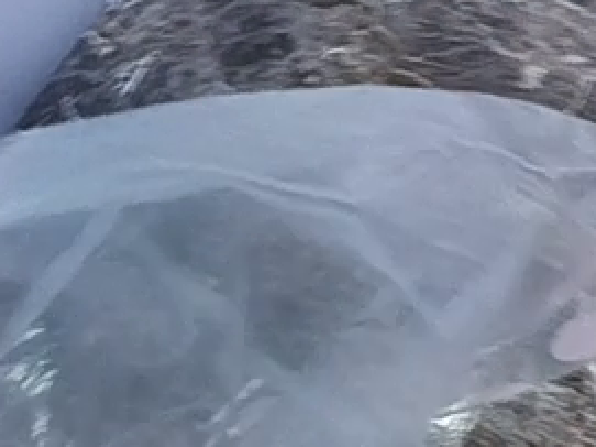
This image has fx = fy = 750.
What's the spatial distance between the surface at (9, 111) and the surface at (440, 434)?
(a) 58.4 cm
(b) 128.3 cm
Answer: (a)
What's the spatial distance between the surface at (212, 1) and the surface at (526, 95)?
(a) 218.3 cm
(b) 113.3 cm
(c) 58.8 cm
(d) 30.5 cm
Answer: (d)
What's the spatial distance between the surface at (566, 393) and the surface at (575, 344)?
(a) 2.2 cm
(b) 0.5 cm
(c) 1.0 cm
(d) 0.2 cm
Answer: (a)
